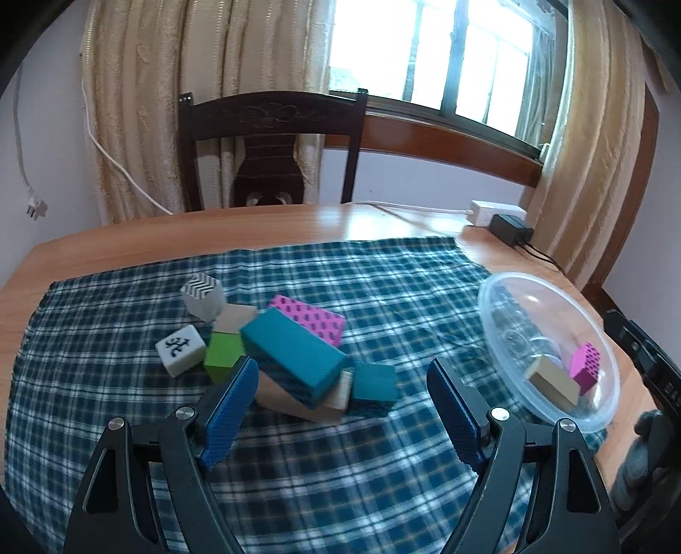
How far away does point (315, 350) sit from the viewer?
0.14m

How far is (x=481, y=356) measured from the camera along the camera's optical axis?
223 millimetres

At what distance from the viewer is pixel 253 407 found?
168mm

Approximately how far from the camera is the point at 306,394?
136 mm

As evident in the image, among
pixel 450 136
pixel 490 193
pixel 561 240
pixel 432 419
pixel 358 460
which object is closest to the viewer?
pixel 358 460

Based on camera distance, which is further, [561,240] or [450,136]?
[561,240]

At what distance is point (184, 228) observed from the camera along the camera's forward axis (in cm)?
34.9

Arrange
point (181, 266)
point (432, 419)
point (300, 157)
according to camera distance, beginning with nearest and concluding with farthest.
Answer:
point (432, 419) < point (181, 266) < point (300, 157)

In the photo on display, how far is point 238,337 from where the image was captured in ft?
0.59

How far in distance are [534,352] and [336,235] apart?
0.30 meters

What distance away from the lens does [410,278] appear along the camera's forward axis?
0.30 metres

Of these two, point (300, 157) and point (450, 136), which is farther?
point (450, 136)

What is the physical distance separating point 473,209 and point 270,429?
49.3cm

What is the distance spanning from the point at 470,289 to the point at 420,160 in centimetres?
60.3

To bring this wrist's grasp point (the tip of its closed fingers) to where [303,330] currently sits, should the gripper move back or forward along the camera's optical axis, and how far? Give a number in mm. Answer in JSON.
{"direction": "forward", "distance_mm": 24}

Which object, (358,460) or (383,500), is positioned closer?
(383,500)

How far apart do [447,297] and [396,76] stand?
2.625 ft

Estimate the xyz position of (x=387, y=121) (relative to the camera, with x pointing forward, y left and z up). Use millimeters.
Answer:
(642, -134, 486)

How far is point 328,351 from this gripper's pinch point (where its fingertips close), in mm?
16

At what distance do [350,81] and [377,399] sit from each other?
2.882 ft

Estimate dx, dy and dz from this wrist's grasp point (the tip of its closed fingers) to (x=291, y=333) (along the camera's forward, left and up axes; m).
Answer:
(0.021, 0.029, 0.008)

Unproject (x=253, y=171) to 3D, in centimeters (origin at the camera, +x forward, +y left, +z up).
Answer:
(50.9, 19.1, 25.5)

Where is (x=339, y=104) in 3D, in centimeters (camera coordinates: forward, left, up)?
(44.3, 0.5, 37.9)

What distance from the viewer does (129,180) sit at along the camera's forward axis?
19.92 inches

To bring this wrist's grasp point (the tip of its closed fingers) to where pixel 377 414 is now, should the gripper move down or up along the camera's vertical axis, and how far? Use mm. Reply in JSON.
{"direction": "down", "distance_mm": 53}

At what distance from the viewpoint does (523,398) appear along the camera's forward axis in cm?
16.0

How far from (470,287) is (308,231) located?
0.24 m
